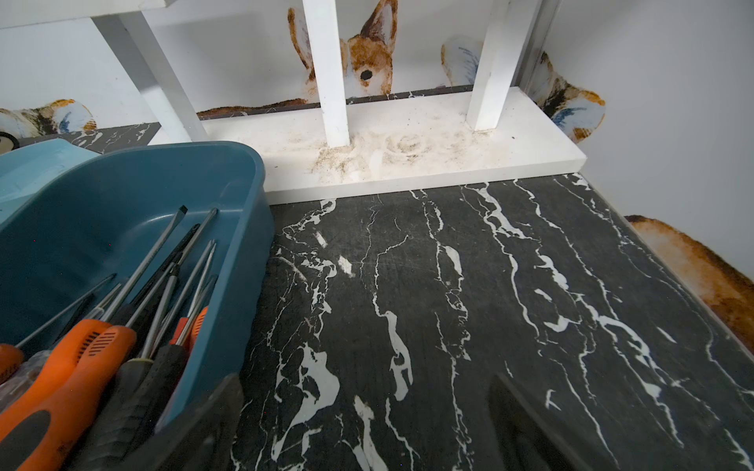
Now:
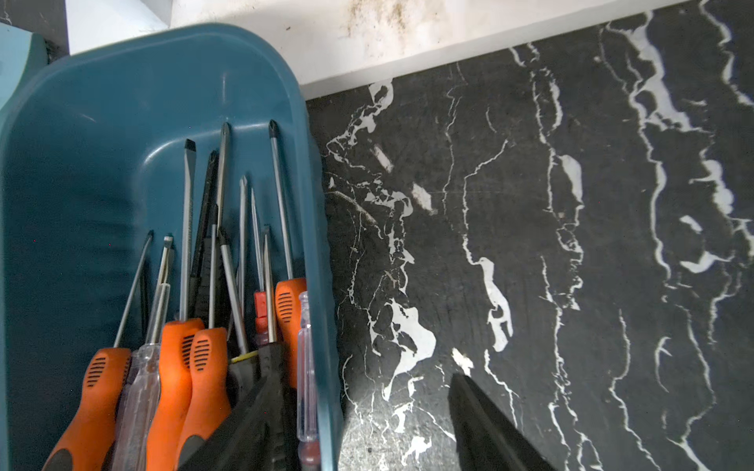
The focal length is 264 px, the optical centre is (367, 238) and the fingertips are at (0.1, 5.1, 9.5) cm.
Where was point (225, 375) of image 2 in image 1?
[113, 371]
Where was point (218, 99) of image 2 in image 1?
[218, 192]
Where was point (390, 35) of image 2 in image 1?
[336, 174]
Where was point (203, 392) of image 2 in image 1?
[81, 375]
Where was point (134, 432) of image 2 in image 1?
out of view
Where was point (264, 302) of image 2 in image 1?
[184, 324]
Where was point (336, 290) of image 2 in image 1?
[256, 332]
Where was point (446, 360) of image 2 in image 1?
[347, 409]
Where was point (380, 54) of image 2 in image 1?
[328, 181]
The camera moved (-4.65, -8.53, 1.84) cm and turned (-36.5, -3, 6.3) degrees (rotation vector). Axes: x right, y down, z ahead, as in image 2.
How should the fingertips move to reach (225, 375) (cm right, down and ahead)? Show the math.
Match in image 1: (113, 371)
Lens distortion: small
Without the rotation = (113, 371) rotated by (36.5, 3, -6.3) degrees = (170, 213)
Parallax in y = 213 - 375 = -162 px
Pixels from centre = 213 - 238 = -25 px
Depth = (focal length * move down - pixels from centre * move ahead) / parallax = (264 * (-8.53) - (-25) * 1.84) / (-162) = (-2251.92 - (-46)) / (-162) = -2205.92 / (-162) = 13.6 cm
Right of the camera: about -7.3 cm
Down from the camera: about 6.6 cm
From the fingertips = (right, down, depth) - fingertips = (-7.3, 6.6, 13.6) - (0.1, 5.1, 9.5) = (-7.4, 1.5, 4.1) cm
Between the fingers? no
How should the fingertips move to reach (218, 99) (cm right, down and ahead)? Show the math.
Match in image 1: (218, 192)
Lens distortion: small
Without the rotation = (218, 192) rotated by (36.5, 3, -6.3) degrees = (167, -5)
Parallax in y = -5 - 99 = -104 px
Pixels from centre = -5 - 238 = -243 px
Depth = (focal length * move down - pixels from centre * move ahead) / parallax = (264 * (-8.53) - (-243) * 1.84) / (-104) = (-2251.92 - (-447.12)) / (-104) = -1804.8 / (-104) = 17.4 cm
Right of the camera: about -9.8 cm
Down from the camera: about -8.5 cm
From the fingertips = (right, down, depth) - fingertips = (-9.8, -8.5, 17.4) - (0.1, 5.1, 9.5) = (-9.9, -13.6, 7.9) cm
Between the fingers? no
